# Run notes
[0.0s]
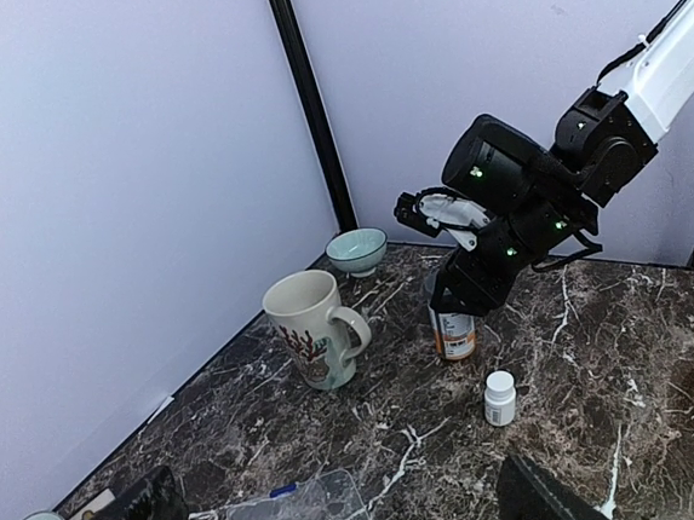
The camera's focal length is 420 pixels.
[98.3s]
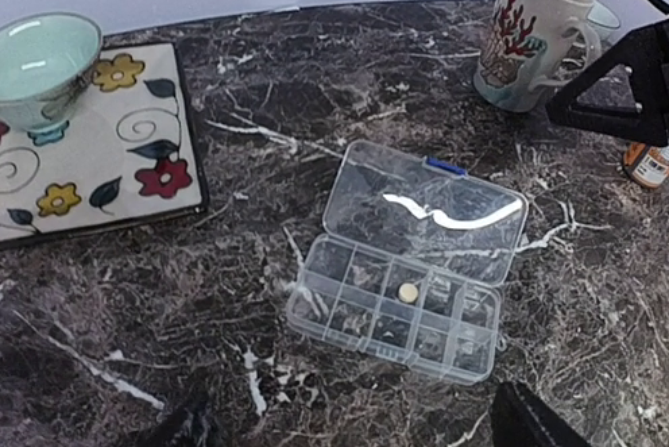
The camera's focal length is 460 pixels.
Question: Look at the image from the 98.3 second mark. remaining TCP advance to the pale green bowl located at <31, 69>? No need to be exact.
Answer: 257 mm

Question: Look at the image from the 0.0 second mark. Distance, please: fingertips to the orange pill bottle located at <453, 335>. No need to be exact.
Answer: 414 mm

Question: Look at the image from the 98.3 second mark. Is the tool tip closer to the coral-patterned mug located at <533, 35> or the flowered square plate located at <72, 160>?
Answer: the flowered square plate

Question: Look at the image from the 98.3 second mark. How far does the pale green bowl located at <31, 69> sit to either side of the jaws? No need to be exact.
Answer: left by 269 mm

